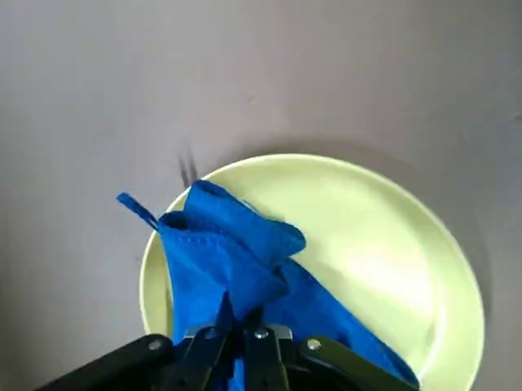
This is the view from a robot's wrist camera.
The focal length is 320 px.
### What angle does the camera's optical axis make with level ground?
Roughly 72 degrees.

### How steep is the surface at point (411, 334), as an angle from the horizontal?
Roughly 2 degrees.

